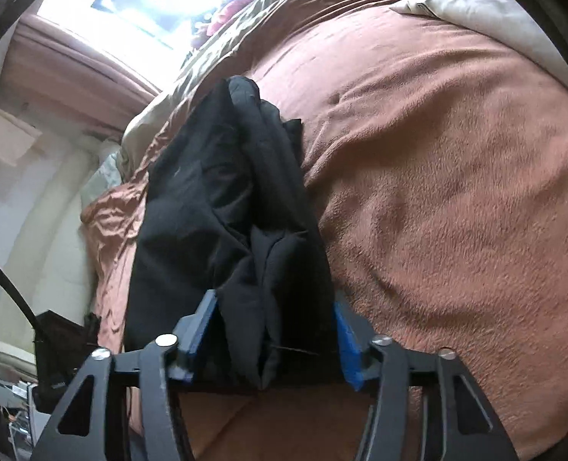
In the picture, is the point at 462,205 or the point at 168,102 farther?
the point at 168,102

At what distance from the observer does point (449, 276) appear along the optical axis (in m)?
0.102

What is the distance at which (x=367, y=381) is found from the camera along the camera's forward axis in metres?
0.064

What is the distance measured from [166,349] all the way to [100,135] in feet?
6.220

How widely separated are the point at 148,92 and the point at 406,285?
183.1cm

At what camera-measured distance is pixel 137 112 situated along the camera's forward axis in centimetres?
125.1

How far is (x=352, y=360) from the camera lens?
76mm

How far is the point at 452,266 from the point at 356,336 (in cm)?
7.0

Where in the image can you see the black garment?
(215, 191)

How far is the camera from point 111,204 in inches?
34.37

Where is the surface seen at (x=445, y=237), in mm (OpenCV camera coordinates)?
(92, 3, 112)

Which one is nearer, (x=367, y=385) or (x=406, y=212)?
(x=367, y=385)

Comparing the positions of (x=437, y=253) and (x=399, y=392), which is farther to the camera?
(x=437, y=253)

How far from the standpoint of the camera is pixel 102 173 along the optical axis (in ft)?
3.359

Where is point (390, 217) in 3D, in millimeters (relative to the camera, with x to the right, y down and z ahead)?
(67, -9, 139)

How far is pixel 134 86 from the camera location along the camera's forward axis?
1146mm

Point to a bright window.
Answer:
(154, 5)

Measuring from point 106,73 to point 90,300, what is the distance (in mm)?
1422

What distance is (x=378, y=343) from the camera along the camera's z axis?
2.93 inches
